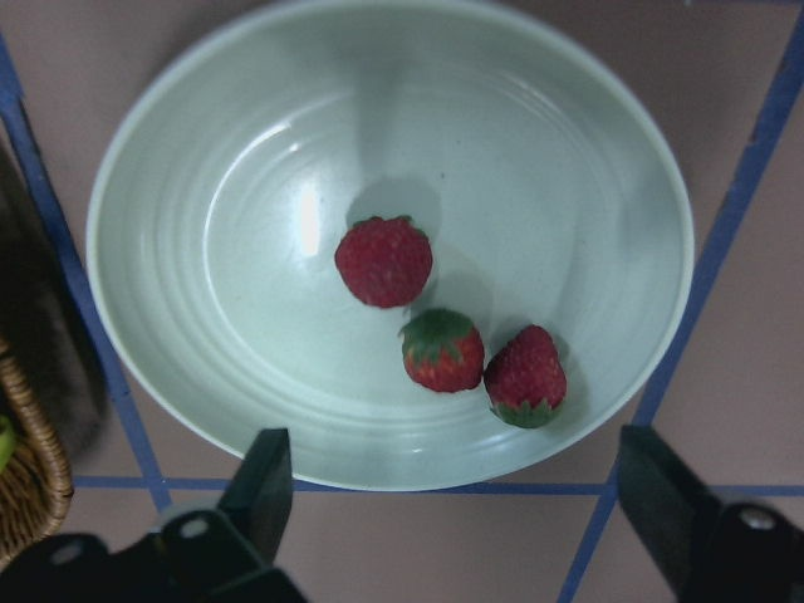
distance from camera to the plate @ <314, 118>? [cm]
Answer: approximately 17.4 centimeters
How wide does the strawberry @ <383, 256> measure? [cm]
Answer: approximately 2.9 centimeters
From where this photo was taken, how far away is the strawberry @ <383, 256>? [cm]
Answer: approximately 18.2 centimeters
